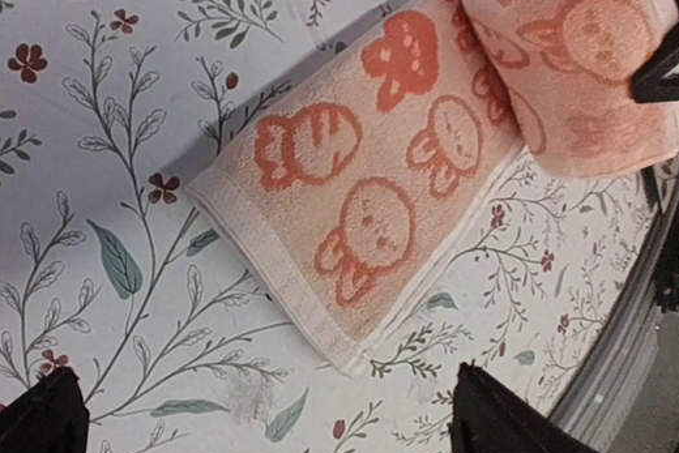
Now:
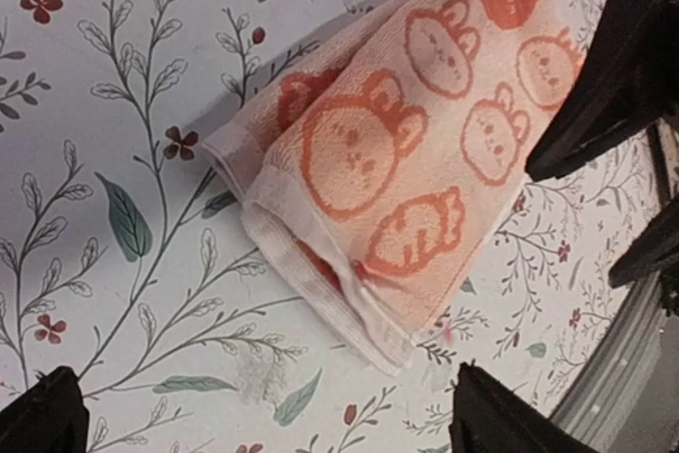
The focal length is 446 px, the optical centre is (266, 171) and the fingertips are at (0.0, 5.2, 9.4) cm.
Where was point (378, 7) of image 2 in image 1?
[348, 44]
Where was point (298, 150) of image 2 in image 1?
[274, 189]
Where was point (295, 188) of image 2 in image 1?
[269, 227]
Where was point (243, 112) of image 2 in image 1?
[222, 156]
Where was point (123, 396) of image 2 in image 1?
[124, 420]
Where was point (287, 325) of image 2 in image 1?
[273, 349]
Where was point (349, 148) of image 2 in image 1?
[320, 184]
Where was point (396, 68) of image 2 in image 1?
[364, 104]
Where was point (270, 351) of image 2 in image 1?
[258, 374]
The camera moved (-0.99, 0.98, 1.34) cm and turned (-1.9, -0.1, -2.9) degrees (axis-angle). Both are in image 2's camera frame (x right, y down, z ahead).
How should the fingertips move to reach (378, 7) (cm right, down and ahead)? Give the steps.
In image 1: (348, 44)
Lens distortion: too large to triangulate
Depth by eye ~ 20.3 cm
Right of the camera ~ 5.4 cm
Down from the camera ~ -8.0 cm
Offset = (right, down, depth) - fingertips = (5.4, -8.0, 20.3) - (0.0, 5.2, 9.4) = (5.4, -13.2, 10.9) cm
Between the fingers? no
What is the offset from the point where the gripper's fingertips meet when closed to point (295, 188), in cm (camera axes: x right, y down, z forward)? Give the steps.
In image 1: (269, 227)
Lens distortion: small
Corrected for the turn = (269, 227) rotated by (1.9, 0.1, 2.9) degrees = (267, 212)
Disparity in x = 267 - 295 = -28 px
Pixels from centre = 267 - 266 = 1 px
Depth = (focal length * move right - pixels from centre * move ahead) / disparity = (446 * (-0.99) - 1 * 1.34) / (-28) = (-441.54 - 1.34) / (-28) = -442.88 / (-28) = 15.8 cm
Right of the camera = (x - centre x) * depth / focal length = (295 - 266) * 15.8 / 446 = 1.0 cm
Down from the camera = (y - centre y) * depth / focal length = (188 - 171) * 15.8 / 446 = 0.6 cm
Offset = (right, down, depth) - fingertips = (1.0, 0.6, 15.8) - (0.0, 5.2, 9.4) = (1.0, -4.6, 6.4) cm
Between the fingers? no
